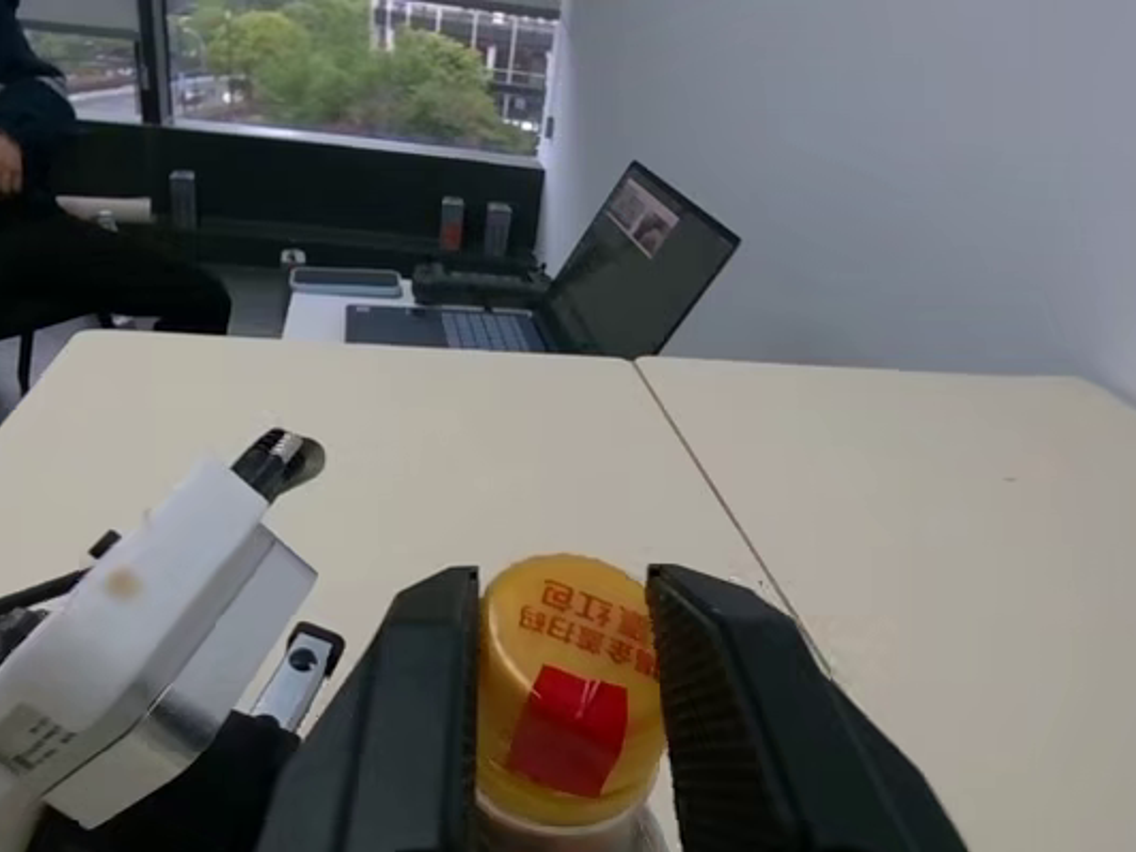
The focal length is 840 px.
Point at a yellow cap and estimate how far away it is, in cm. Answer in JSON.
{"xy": [571, 720], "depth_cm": 8.7}
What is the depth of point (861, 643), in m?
0.346
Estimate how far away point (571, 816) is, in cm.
9.5
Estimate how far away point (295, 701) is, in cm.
20.1
